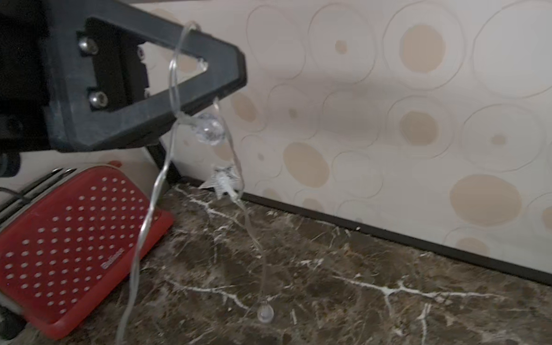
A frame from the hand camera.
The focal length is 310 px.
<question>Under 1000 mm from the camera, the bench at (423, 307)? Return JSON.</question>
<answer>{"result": true}</answer>
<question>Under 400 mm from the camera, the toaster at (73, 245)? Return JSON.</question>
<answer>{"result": false}</answer>
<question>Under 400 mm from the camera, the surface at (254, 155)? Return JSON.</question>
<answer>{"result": false}</answer>
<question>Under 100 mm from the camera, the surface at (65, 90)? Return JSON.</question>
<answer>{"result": false}</answer>
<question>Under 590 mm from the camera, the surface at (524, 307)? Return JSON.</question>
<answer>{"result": true}</answer>
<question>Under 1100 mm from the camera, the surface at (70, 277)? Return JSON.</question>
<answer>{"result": true}</answer>
